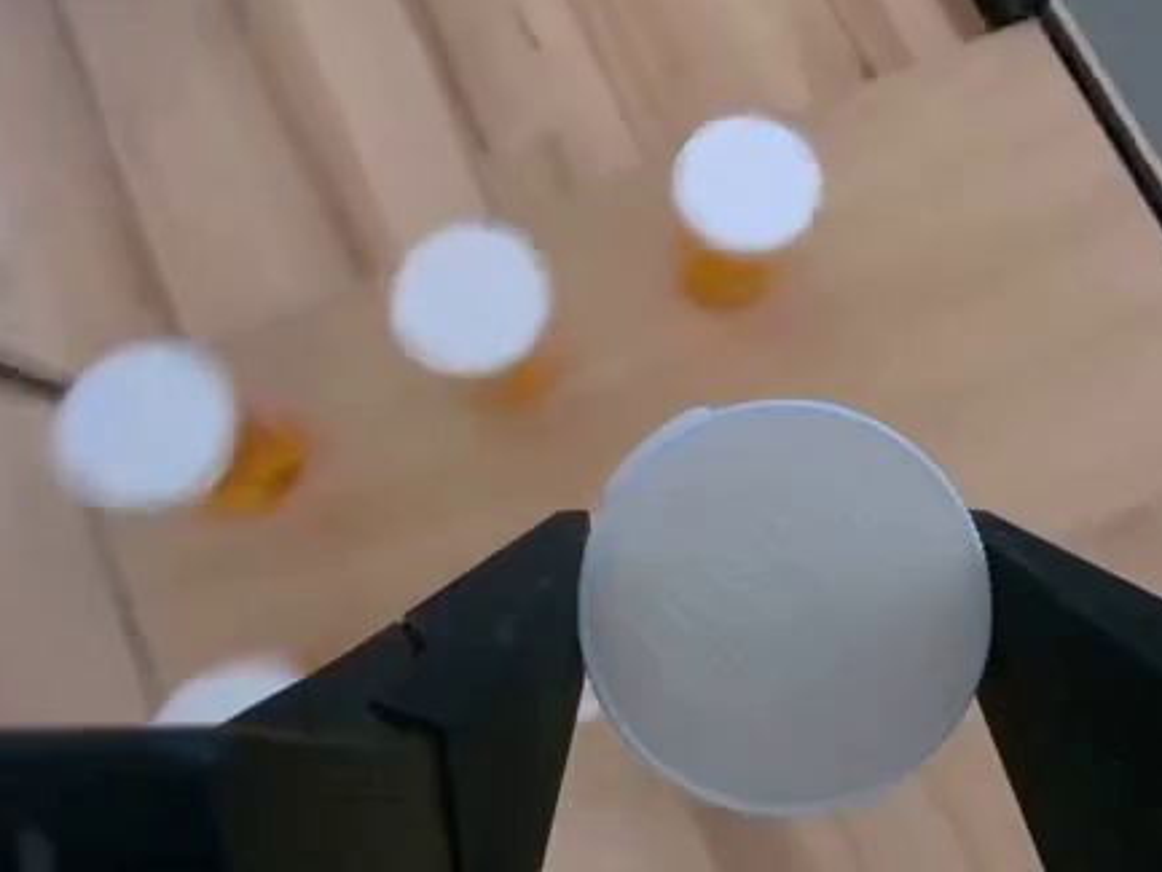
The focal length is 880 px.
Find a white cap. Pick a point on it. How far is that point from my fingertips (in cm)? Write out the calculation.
Where the fingertips would meet: at (784, 542), depth ≈ 10.9 cm
White cap: at (148, 425), depth ≈ 23.7 cm
Ahead = object depth − fingertip depth = 23.7 − 10.9 = 12.8 cm
Right of the fingertips ≈ -16.1 cm
Down from the fingertips ≈ -1.0 cm
Total distance = √(ahead² + right² + down²) = √(12.8² + (-16.1)² + (-1.0)²) = 20.6 cm
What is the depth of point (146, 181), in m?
0.370
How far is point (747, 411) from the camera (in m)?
0.102
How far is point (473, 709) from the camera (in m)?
0.065
